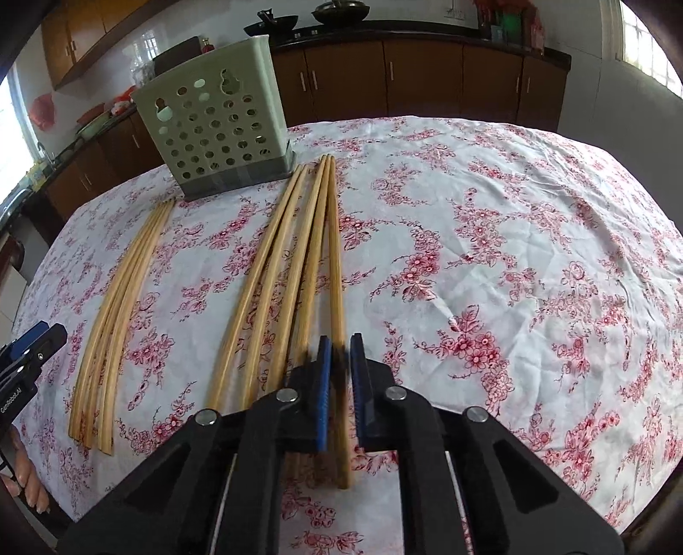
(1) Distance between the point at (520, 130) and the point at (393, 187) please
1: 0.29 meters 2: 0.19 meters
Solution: 1
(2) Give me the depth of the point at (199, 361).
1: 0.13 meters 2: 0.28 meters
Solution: 1
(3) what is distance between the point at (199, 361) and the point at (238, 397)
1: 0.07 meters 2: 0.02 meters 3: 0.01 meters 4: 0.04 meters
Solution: 4
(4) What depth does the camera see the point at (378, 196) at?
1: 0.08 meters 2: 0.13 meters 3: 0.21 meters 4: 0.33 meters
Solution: 3
